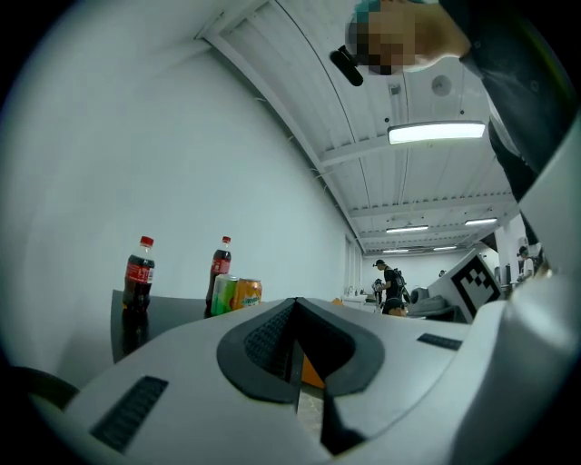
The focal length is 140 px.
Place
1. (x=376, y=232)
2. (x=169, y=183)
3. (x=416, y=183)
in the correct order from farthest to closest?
(x=376, y=232)
(x=416, y=183)
(x=169, y=183)

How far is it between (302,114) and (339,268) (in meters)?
2.65

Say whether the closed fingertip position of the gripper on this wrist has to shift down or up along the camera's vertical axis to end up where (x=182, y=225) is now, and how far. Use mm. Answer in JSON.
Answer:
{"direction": "up", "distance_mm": 82}

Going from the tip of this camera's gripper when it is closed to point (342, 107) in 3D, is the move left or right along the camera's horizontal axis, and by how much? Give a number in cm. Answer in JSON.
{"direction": "right", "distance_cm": 54.5}

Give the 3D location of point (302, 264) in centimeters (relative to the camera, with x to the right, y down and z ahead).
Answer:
(11.8, 37.8, 152.8)

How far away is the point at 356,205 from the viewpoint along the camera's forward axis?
3.04 metres

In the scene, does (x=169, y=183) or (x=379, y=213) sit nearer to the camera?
(x=169, y=183)

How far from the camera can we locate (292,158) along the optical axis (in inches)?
60.32

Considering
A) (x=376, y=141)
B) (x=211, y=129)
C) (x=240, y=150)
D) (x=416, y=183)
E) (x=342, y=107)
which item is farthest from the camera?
(x=416, y=183)

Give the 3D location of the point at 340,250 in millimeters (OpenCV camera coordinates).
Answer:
(1061, 412, 2899)

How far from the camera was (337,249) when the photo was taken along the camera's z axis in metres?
2.68

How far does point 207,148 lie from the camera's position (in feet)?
2.24

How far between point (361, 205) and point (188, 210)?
324.9 centimetres

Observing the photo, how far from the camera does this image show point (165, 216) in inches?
19.86

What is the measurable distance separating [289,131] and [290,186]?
722 millimetres

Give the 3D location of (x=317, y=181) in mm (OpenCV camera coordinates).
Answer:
(401, -809, 2120)

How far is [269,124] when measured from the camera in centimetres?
119.6

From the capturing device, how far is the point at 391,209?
2715 millimetres

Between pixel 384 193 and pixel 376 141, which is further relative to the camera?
pixel 384 193

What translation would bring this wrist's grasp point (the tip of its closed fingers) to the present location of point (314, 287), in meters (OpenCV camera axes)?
(0.285, 0.687, 1.617)

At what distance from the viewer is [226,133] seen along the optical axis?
79.4 cm

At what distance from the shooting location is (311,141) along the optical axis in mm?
1620

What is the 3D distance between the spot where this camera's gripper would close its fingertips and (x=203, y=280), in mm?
744

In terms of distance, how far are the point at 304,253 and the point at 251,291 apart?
132.6 centimetres

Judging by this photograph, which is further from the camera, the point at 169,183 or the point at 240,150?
the point at 240,150

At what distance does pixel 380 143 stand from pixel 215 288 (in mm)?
2025

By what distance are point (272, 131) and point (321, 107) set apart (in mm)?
627
